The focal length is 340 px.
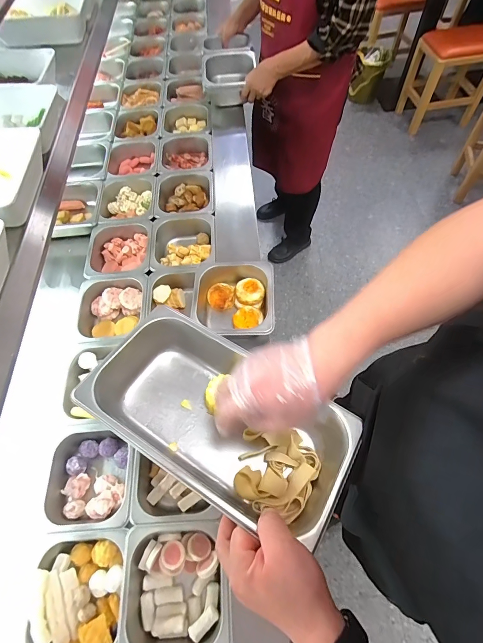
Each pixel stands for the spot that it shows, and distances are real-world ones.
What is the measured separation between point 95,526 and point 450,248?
648mm

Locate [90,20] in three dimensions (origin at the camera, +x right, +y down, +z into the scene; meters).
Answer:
(-0.483, -0.964, 1.074)

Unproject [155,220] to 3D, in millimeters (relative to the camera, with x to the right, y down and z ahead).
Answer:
(-233, -273, 908)

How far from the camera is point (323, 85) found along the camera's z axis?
3.733 feet

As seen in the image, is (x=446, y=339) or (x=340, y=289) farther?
(x=340, y=289)

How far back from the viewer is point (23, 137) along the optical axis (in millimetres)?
644

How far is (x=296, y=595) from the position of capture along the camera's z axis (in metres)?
0.289

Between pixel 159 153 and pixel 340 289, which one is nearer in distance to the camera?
pixel 159 153

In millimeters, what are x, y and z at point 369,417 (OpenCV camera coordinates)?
(157, 118, 414)

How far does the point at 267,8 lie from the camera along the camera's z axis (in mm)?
1052

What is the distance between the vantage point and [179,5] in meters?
1.816

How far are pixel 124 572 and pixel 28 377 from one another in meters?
0.609

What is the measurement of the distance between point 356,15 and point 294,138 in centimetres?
44.3

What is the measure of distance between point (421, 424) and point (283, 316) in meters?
1.337

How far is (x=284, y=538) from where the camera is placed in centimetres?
31.5

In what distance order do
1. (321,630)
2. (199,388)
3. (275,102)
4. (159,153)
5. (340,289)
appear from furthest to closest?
(340,289), (275,102), (159,153), (199,388), (321,630)

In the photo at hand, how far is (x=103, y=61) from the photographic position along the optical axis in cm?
149.3

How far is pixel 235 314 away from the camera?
27.90 inches

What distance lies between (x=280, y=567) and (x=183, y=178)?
97.9cm

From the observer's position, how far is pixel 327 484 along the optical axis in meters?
0.410

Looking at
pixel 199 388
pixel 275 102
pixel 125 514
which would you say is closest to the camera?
pixel 199 388

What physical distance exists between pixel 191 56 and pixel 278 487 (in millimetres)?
1835

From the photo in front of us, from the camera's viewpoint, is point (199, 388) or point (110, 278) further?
point (110, 278)
